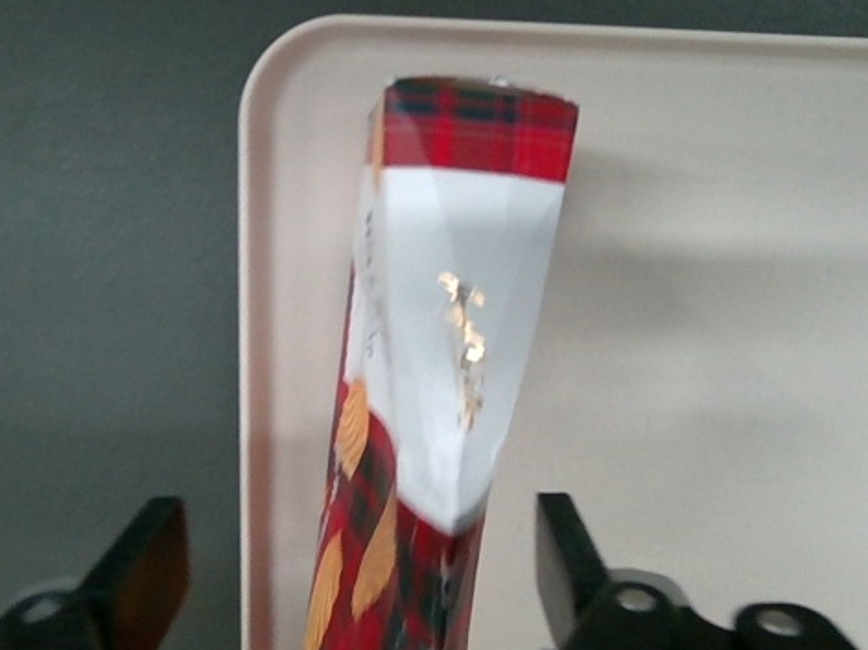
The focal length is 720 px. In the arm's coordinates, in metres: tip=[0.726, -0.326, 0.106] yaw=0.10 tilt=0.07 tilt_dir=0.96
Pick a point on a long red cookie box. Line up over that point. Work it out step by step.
Long red cookie box: at (439, 383)
Spot straight below the gripper: (358, 436)
Offset right in the image ~ 0.018 m
Offset up in the image ~ 0.033 m
Image right, in the arm's axes = (cos(yaw), sin(yaw)) = (cos(0.10), sin(0.10)) = (0.995, 0.100)
Image up, in the arm's axes = (-sin(yaw), cos(yaw)) = (-0.100, 0.995)
Move = offset right * image right + offset up * image up = 0.018 * (0.995, 0.100) + 0.033 * (-0.100, 0.995) = (0.015, 0.035) m
Goal = tip + move = (0.726, -0.326) + (0.015, 0.035) = (0.741, -0.291) m
Distance to move = sqrt(0.015**2 + 0.035**2) = 0.038 m
Already lined up (within 0.02 m)? 0.038 >= 0.02, so no
